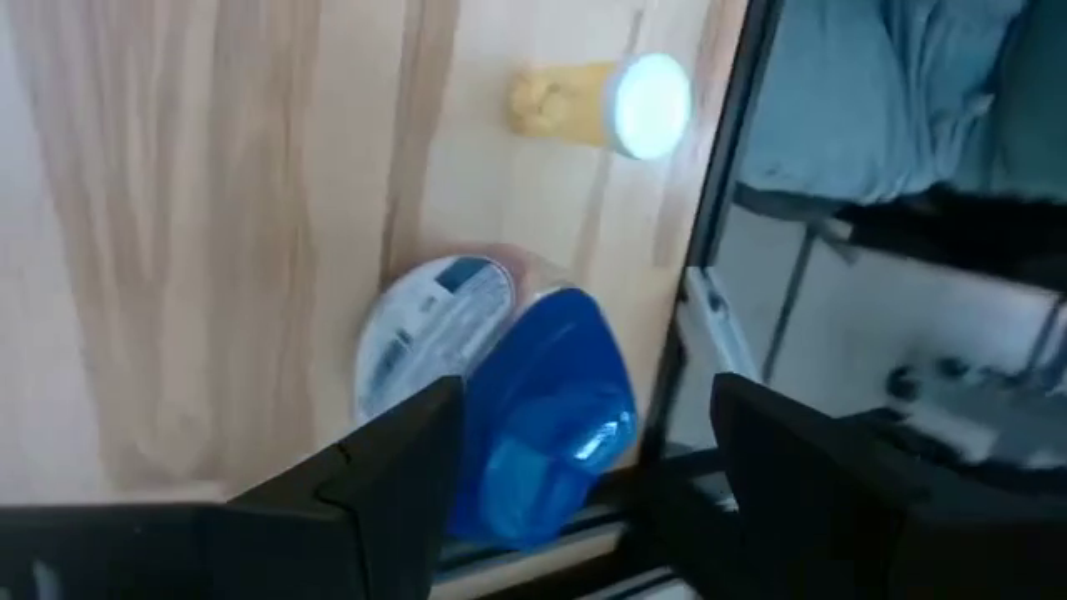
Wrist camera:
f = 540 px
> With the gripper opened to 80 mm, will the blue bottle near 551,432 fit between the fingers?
yes
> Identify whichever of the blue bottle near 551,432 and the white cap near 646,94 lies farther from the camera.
the white cap
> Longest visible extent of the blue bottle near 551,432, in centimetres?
~5.7 cm
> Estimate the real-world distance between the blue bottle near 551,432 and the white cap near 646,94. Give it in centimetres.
~8.6 cm
